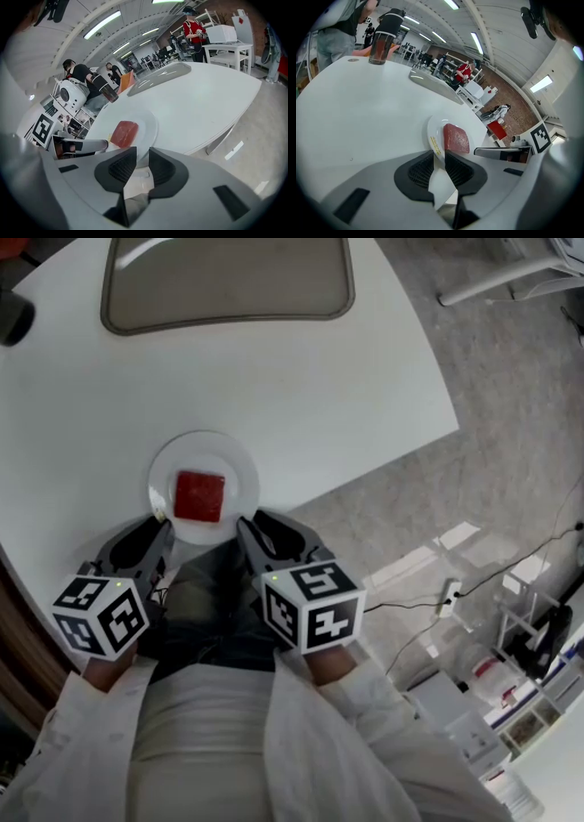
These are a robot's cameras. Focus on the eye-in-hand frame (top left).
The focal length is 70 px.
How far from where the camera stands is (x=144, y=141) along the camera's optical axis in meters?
0.137

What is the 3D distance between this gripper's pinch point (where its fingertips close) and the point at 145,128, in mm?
50

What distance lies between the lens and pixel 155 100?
22.0cm

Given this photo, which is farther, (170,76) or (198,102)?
(170,76)

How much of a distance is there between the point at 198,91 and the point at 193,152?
14.6cm

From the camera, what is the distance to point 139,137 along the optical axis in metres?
0.140

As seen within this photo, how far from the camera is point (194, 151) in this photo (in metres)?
0.083

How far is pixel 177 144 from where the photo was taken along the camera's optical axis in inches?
3.90

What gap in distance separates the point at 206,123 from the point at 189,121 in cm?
3.2

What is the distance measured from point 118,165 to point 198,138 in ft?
0.383

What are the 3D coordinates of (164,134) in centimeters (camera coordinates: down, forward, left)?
(4.0, 12.4, -3.8)

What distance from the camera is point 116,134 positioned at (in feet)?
0.493

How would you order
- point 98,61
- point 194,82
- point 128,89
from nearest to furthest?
1. point 194,82
2. point 128,89
3. point 98,61

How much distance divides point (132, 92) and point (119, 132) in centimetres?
30.1

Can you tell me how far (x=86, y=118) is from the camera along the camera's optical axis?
1.596m

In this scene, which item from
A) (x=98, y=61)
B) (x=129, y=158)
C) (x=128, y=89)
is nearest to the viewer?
(x=129, y=158)

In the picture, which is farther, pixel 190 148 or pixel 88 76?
pixel 88 76

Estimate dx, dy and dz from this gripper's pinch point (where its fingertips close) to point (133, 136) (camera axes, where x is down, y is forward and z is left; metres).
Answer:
(-0.005, 0.034, 0.016)

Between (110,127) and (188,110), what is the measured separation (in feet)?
0.877

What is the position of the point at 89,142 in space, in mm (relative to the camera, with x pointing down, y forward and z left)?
(62, 117, 117)

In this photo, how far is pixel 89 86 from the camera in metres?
0.786

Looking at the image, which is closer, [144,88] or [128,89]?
[144,88]

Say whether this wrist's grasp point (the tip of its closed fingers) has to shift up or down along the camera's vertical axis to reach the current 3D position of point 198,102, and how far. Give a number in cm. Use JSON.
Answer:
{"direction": "up", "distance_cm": 7.6}

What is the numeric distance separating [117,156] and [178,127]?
11.1cm

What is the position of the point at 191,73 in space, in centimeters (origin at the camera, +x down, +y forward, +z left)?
(-15.9, 21.4, -18.9)

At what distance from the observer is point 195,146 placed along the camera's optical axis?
8.0cm

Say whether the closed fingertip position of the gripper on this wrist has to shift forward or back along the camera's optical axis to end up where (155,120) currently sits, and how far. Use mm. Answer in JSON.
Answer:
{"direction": "forward", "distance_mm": 43}
